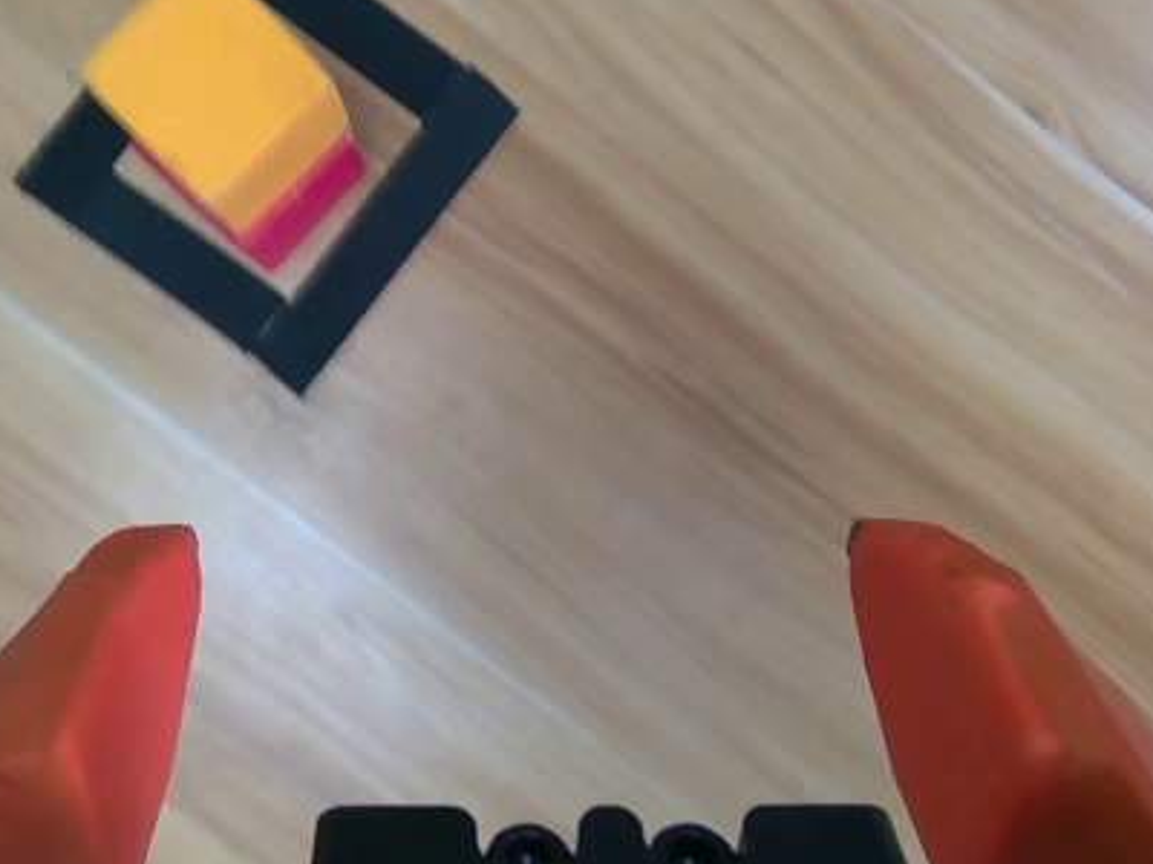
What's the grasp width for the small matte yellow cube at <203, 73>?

roughly 5.1 centimeters

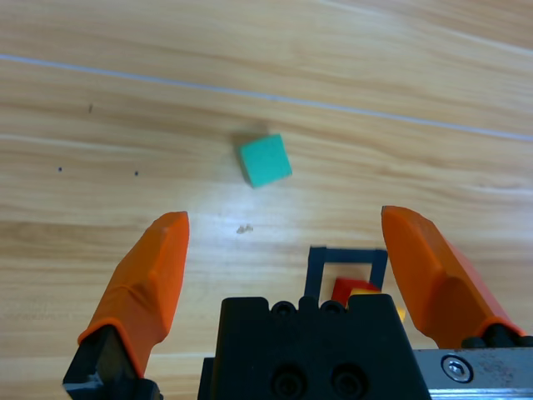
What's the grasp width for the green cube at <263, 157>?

roughly 4.2 centimeters

